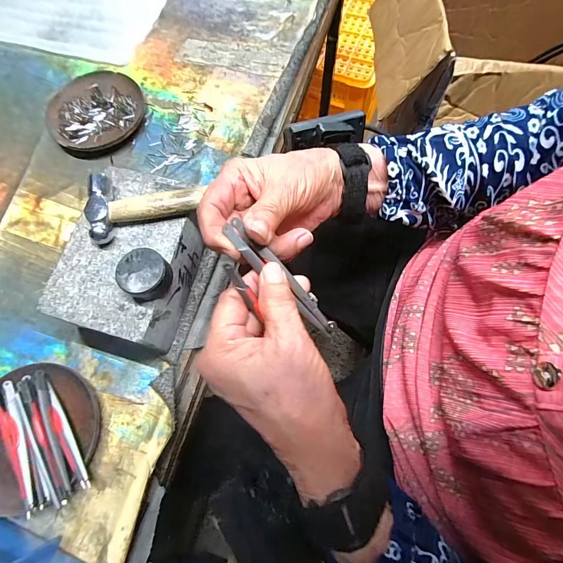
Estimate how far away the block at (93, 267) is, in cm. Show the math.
Endpoints: (156, 176), (97, 349)
Physical size ≈ 17.1 cm
Size in pixels = √((156 - 97)² + (349 - 176)²) = 183 px
Focal length ≈ 320 px
Distance = focal length × physical size / size in pixels = 320 × 17.1 / 183 = 29.9 cm
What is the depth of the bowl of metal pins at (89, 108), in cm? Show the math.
Endpoints: (45, 113), (146, 113)
Physical size ≈ 12.3 cm
Size in pixels = 146 - 45 = 101 px
Distance = focal length × physical size / size in pixels = 320 × 12.3 / 101 = 39.0 cm
